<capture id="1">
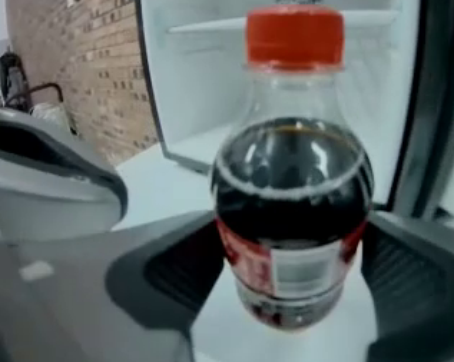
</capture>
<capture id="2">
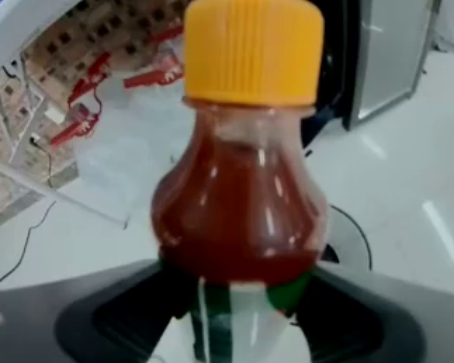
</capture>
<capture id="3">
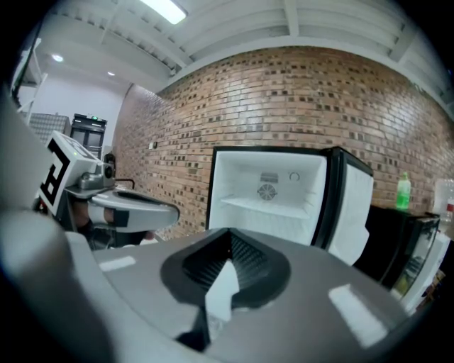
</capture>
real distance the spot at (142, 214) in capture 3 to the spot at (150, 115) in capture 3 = 90 inches
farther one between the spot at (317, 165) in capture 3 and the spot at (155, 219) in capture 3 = the spot at (317, 165) in capture 3
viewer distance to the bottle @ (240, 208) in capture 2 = 2 inches
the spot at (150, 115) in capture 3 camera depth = 60 inches
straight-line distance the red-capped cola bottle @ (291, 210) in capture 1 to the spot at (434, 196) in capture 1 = 8 inches
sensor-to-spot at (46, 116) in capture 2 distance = 33 inches
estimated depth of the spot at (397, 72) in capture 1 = 6 inches
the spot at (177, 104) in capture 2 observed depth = 16 inches
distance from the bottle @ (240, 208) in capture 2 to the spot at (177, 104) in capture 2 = 15 inches
